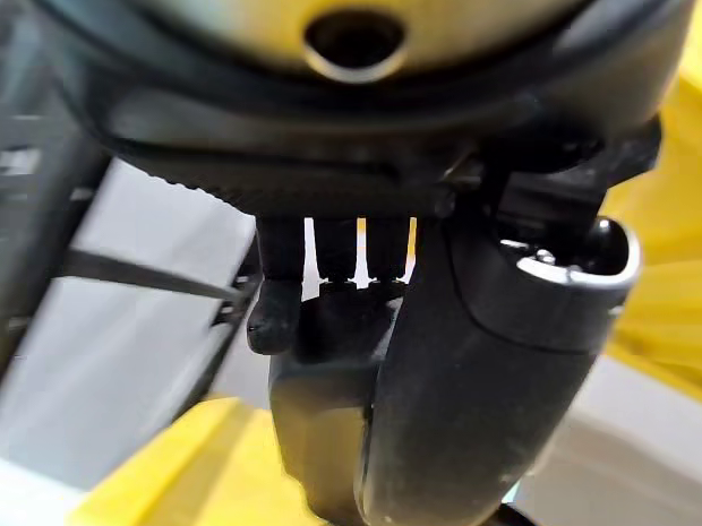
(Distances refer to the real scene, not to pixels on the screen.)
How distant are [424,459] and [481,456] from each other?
14 millimetres

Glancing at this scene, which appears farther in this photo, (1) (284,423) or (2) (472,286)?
(1) (284,423)

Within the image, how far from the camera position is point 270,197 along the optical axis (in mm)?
89

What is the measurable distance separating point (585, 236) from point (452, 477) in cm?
6.1

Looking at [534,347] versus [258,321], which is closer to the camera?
[534,347]

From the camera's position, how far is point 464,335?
0.062 m

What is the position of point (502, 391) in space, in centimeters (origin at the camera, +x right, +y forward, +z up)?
(2.9, 6.4, -2.5)

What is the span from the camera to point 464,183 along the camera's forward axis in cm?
5.8

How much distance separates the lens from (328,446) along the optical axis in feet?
0.414

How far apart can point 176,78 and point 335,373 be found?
3.68 inches

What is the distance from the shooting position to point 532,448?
0.069 m

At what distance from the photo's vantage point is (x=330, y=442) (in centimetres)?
12.5

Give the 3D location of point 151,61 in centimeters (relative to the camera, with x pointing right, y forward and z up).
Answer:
(-2.5, 4.5, 2.5)

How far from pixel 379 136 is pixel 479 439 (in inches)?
2.52

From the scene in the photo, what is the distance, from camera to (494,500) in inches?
3.21

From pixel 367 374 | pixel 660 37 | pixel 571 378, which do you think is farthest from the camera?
pixel 367 374

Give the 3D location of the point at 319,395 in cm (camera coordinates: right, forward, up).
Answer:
(-1.1, 11.7, -4.6)

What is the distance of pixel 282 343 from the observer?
0.123 m

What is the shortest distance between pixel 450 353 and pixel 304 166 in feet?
0.142

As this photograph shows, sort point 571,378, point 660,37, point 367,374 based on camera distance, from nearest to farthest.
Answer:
point 660,37, point 571,378, point 367,374

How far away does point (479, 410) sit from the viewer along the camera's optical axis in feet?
0.221

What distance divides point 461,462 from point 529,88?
0.245 feet

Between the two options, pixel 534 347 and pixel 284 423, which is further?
pixel 284 423
